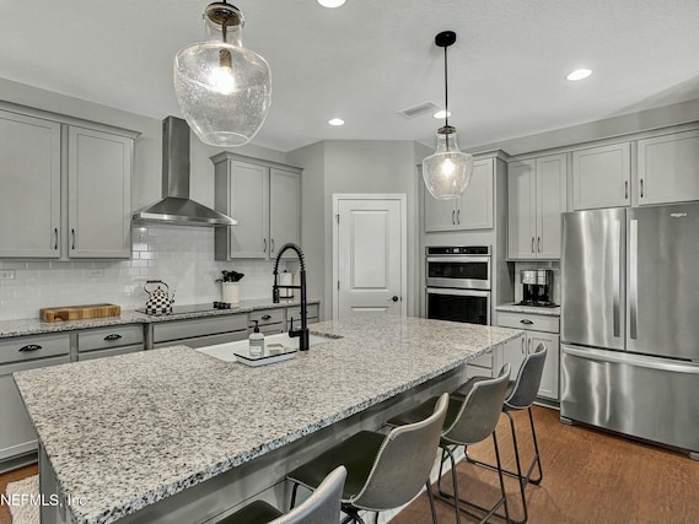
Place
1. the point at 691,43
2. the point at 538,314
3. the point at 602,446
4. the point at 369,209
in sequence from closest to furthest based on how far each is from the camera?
the point at 691,43, the point at 602,446, the point at 538,314, the point at 369,209

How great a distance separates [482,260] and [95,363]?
348cm

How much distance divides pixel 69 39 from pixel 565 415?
4.56m

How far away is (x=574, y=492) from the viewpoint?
2413mm

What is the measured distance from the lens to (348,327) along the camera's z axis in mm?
2649

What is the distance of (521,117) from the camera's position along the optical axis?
3.88 m

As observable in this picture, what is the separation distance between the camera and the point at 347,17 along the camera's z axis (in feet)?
7.47

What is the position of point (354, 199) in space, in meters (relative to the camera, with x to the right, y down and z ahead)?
(0.05, -0.71, 4.52)

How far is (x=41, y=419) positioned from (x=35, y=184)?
248 cm

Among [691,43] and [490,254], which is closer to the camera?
[691,43]

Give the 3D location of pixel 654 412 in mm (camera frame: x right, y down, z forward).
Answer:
(2253, 1118, 2998)

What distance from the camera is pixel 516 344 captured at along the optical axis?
3921 millimetres

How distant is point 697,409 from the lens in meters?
2.84

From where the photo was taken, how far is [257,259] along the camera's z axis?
14.8 ft

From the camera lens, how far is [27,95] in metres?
3.09

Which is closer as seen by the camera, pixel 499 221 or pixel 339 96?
pixel 339 96

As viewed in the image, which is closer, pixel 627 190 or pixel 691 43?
pixel 691 43

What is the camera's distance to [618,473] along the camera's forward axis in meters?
2.65

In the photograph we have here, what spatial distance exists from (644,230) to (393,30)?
2344mm

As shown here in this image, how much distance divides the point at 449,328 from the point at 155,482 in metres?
2.09

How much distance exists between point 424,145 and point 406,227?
1.05 metres

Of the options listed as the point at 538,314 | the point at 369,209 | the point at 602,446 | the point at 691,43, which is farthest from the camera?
the point at 369,209

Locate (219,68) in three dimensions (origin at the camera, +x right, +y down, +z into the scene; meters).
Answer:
(-0.44, -0.66, 1.36)
